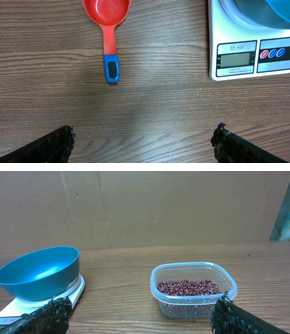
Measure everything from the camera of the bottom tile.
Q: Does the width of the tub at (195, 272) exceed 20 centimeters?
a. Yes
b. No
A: b.
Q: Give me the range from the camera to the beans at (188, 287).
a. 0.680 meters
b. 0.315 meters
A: b.
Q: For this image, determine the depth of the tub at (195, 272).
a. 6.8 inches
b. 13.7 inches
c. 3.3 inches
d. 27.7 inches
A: b.
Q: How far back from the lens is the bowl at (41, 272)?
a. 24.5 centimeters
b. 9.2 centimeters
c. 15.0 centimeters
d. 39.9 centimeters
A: d.
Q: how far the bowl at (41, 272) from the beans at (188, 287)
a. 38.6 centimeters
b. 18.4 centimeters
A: a.
